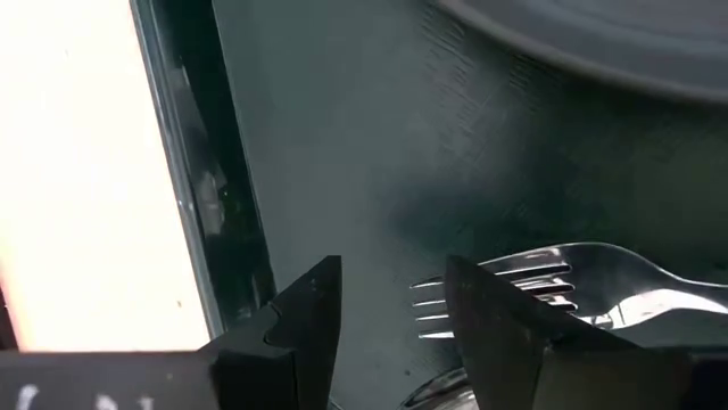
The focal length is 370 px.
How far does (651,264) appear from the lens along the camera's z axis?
3.77 inches

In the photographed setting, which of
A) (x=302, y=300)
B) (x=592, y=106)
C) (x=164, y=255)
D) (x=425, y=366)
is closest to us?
(x=302, y=300)

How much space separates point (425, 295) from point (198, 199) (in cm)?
9.7

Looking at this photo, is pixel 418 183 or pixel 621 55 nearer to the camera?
pixel 621 55

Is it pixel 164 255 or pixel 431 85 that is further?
pixel 164 255

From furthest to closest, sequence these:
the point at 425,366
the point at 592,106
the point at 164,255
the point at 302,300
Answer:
the point at 164,255
the point at 425,366
the point at 592,106
the point at 302,300

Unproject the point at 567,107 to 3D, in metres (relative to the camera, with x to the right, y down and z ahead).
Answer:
(0.057, -0.029, 0.103)

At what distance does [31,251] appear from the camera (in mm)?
230

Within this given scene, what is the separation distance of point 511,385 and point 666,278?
0.06 m

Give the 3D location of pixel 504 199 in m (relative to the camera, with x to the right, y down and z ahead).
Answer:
(0.043, -0.003, 0.115)

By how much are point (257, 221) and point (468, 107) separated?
0.315 feet

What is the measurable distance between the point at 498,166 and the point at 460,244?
0.092ft

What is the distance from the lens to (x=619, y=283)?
0.325 feet

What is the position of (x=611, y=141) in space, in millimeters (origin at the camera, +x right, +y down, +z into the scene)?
(67, -18, 100)

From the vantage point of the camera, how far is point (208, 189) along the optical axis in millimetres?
148

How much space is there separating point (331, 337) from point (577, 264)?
71 mm

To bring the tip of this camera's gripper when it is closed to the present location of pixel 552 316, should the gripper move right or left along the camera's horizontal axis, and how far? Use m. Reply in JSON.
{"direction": "right", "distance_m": 0.023}

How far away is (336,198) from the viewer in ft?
0.46

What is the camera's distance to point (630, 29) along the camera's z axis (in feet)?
0.30

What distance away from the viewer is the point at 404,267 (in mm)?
131

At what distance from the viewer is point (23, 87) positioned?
0.21m

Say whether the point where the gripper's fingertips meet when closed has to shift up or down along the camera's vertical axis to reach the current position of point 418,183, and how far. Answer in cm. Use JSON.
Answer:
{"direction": "up", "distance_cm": 2.7}

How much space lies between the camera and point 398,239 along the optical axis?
13.1cm

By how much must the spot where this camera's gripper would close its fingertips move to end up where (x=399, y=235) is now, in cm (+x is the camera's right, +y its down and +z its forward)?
(0.2, -1.0, 2.1)

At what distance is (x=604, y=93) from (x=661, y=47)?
1.5cm

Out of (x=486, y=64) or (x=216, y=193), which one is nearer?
(x=486, y=64)

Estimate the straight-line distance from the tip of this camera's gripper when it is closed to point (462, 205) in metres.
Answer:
0.03
